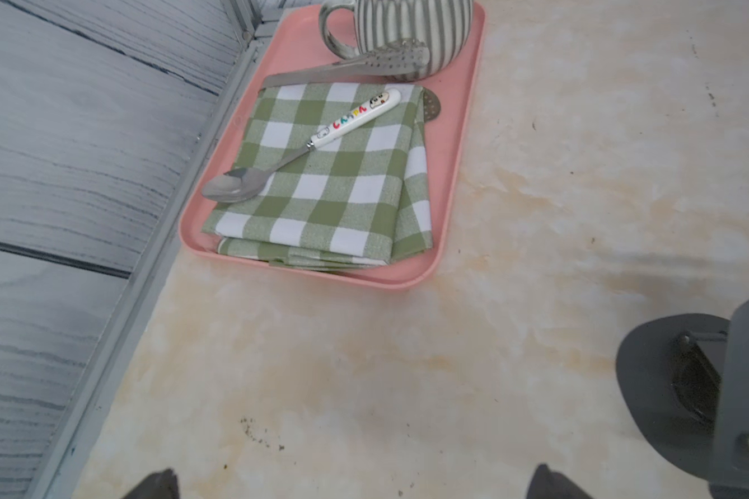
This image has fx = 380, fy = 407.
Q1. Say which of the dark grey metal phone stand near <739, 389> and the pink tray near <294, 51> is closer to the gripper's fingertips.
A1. the dark grey metal phone stand

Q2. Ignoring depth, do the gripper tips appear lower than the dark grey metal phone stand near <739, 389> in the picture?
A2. yes

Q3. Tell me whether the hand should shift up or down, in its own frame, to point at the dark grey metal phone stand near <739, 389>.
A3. down

